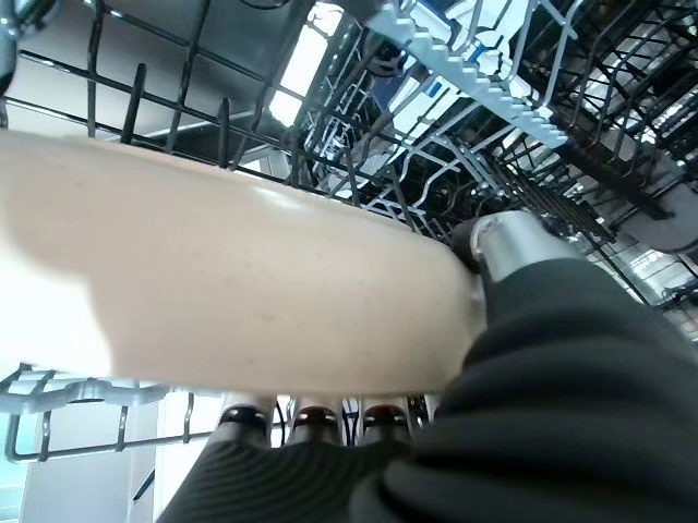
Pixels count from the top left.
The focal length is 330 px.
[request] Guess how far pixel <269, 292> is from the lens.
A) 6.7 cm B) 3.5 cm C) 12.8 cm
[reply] A)
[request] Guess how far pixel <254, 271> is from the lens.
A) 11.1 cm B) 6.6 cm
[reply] B)
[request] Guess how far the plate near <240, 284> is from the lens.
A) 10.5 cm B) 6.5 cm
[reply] B)
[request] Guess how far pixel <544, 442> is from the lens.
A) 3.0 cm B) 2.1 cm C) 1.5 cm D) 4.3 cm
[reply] D)
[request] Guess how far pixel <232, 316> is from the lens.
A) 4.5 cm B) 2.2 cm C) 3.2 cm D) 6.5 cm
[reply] D)
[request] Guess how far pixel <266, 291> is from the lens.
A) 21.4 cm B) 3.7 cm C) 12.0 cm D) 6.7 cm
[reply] D)
